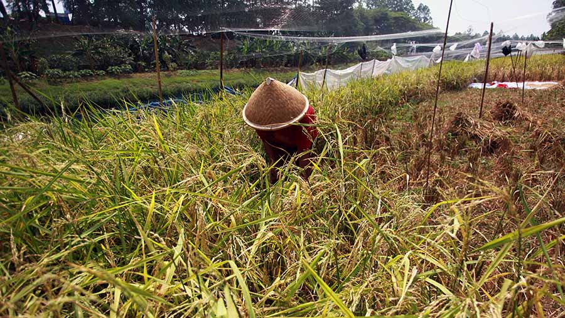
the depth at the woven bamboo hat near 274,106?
About 203 cm.
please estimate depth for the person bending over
About 200 cm.
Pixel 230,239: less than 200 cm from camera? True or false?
True.
